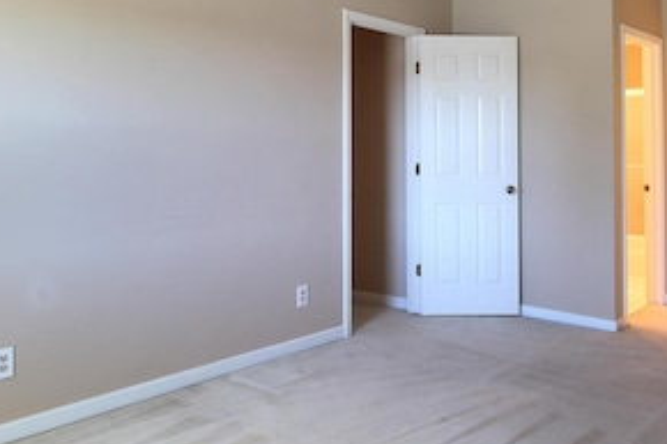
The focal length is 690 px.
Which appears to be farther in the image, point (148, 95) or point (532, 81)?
point (532, 81)

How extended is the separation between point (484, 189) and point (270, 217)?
1.65 meters

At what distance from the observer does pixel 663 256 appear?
5.12 metres

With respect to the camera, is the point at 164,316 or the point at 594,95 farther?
the point at 594,95

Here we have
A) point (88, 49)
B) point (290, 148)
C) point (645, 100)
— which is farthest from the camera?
point (645, 100)

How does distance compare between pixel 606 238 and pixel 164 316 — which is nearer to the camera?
pixel 164 316

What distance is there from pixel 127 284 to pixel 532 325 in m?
2.61

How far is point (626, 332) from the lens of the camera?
443cm

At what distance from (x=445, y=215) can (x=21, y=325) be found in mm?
2761

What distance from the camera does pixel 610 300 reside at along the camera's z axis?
176 inches

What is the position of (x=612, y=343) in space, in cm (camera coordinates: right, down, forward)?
(176, 77, 419)

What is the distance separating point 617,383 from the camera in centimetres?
349

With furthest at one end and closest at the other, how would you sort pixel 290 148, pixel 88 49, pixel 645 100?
pixel 645 100, pixel 290 148, pixel 88 49

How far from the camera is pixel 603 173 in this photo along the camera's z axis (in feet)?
14.6

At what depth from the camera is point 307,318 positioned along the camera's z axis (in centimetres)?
441

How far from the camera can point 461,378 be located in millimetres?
3722

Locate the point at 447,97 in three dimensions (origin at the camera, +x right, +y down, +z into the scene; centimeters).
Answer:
(83, -90, 490)

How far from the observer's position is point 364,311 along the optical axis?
17.5ft

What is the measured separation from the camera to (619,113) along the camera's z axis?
4.45 metres

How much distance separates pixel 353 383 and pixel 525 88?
2.45 m

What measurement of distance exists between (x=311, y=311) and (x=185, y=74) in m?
1.62

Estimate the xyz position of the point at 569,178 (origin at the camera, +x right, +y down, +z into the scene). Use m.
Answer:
(1.66, -0.30, 4.65)

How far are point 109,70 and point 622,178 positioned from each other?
10.6 ft
